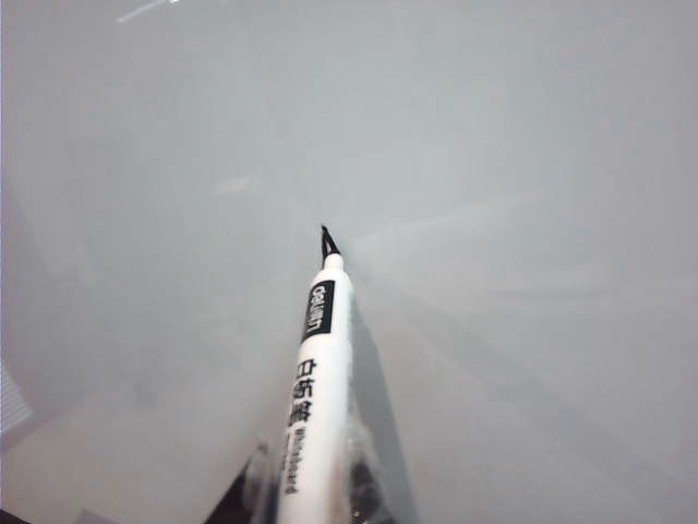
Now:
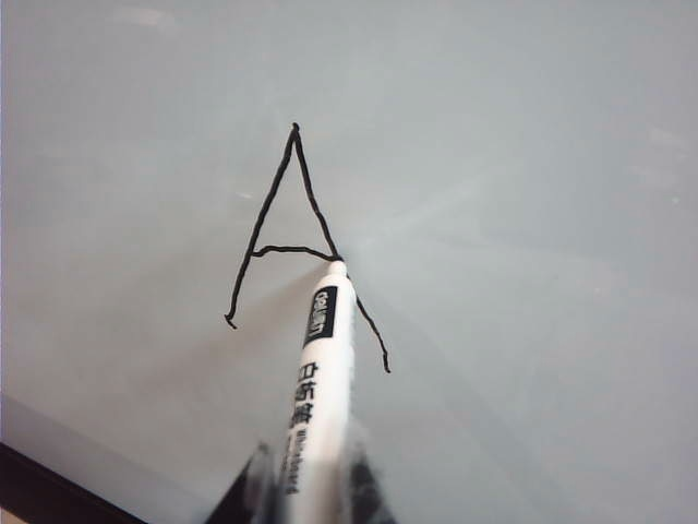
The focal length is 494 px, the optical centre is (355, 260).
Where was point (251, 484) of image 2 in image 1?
on the gripper
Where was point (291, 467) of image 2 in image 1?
on the gripper
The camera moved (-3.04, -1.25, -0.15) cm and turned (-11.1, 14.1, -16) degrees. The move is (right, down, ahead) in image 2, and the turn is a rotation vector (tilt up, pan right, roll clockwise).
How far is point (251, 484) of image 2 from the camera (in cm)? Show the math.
Same point in image 1: it moves with the camera, so can't triangulate
Depth: about 8.4 cm
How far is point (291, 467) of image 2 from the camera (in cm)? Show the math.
Same point in image 1: it moves with the camera, so can't triangulate
Depth: about 9.5 cm
